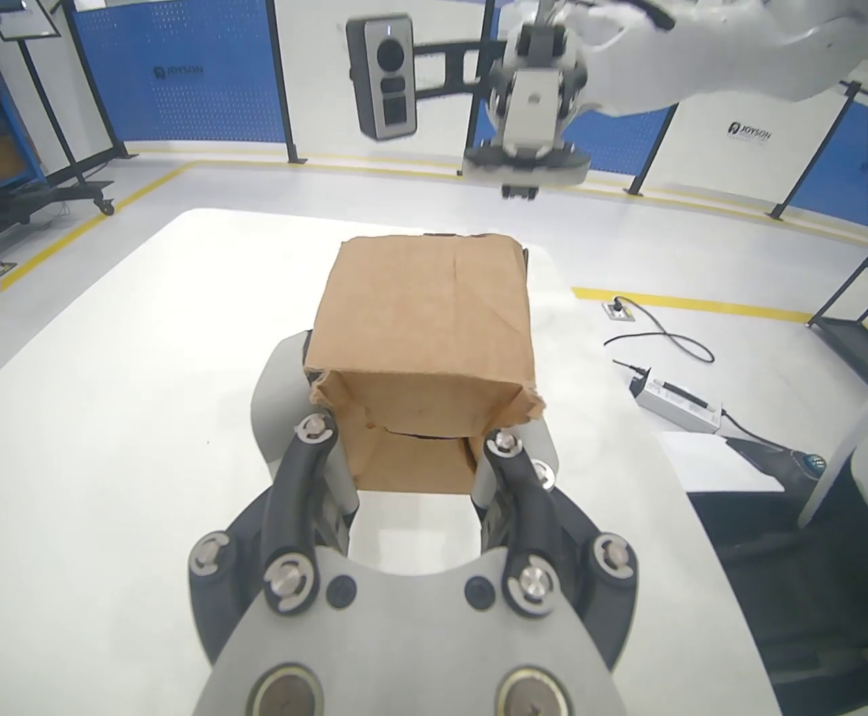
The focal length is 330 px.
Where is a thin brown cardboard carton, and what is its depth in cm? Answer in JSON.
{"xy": [420, 351], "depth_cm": 9.9}
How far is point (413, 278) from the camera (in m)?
0.12
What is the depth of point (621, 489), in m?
0.25
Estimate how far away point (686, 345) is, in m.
1.34
